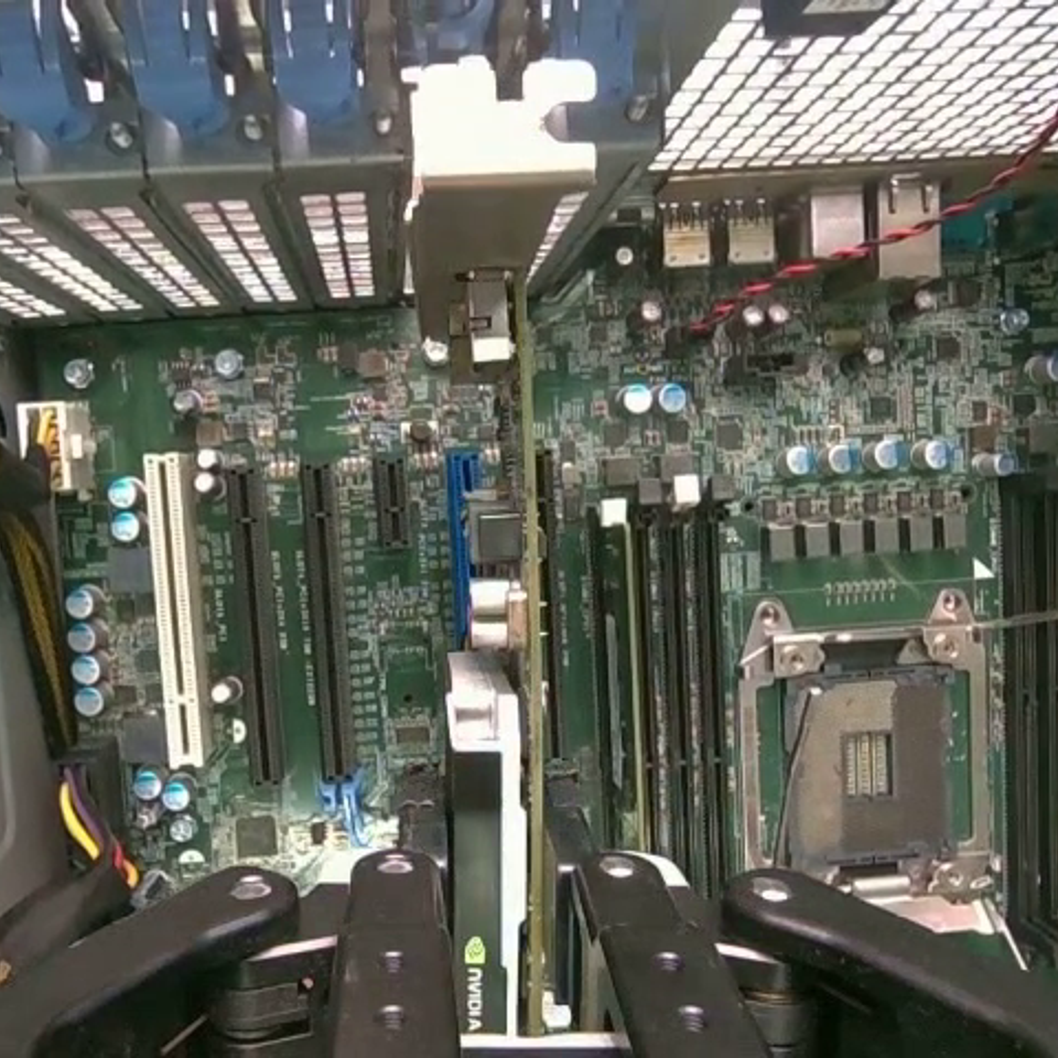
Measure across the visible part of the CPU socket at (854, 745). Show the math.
Real span ~ 7.7 cm
Opposite edges: (739, 748), (986, 743)
Span in the image = sqrt((986 - 739)**2 + (748 - 743)**2) = 247 px
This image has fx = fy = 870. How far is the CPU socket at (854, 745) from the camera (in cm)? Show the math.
Distance from the camera = focal length * real span / span in the image = 870 * 7.7 / 247 = 27.1 cm
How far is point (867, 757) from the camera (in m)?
0.258
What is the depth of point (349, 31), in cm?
12.5
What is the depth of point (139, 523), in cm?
23.9
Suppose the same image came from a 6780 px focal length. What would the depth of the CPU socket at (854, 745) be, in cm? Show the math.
Distance from the camera = focal length * real span / span in the image = 6780 * 7.7 / 247 = 211.4 cm
